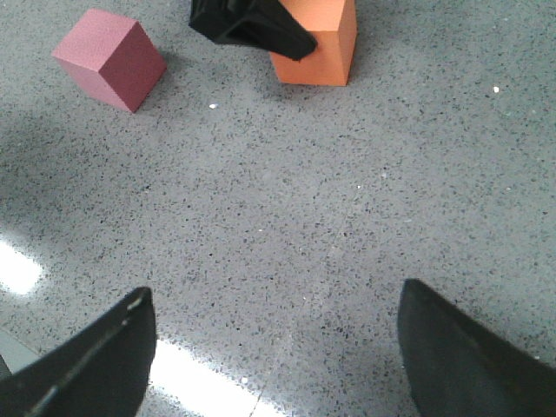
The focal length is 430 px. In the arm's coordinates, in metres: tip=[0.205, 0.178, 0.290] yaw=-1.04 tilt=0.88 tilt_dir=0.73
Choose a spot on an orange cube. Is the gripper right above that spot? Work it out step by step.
Orange cube: pixel (328, 19)
Spot straight below the gripper: (355, 379)
Offset right in the image ~ 0.013 m (measured in the arm's xy plane; from this camera angle, the point appears left of the landing spot)
Offset up in the image ~ 0.242 m
Image right, in the arm's axes = (cos(yaw), sin(yaw)) = (cos(-1.04), sin(-1.04)) = (0.506, -0.862)
Image up, in the arm's axes = (-sin(yaw), cos(yaw)) = (0.862, 0.506)
Move = offset right * image right + offset up * image up = 0.013 * (0.506, -0.862) + 0.242 * (0.862, 0.506) = (0.215, 0.111) m
Target = tip + move = (0.205, 0.178) + (0.215, 0.111) = (0.420, 0.289) m
Distance to move = sqrt(0.215**2 + 0.111**2) = 0.242 m
Lined up (within 0.02 m)? 0.242 >= 0.02, so no
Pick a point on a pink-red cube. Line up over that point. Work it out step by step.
Pink-red cube: pixel (109, 56)
Spot straight below the gripper: (355, 379)
Offset right in the image ~ -0.170 m
Offset up in the image ~ 0.251 m
Image right, in the arm's axes = (cos(yaw), sin(yaw)) = (cos(-1.04), sin(-1.04)) = (0.506, -0.862)
Image up, in the arm's axes = (-sin(yaw), cos(yaw)) = (0.862, 0.506)
Move = offset right * image right + offset up * image up = -0.170 * (0.506, -0.862) + 0.251 * (0.862, 0.506) = (0.130, 0.274) m
Target = tip + move = (0.205, 0.178) + (0.130, 0.274) = (0.335, 0.452) m
Distance to move = sqrt(0.130**2 + 0.274**2) = 0.303 m
Lined up before the move (within 0.02 m)? 0.303 >= 0.02, so no
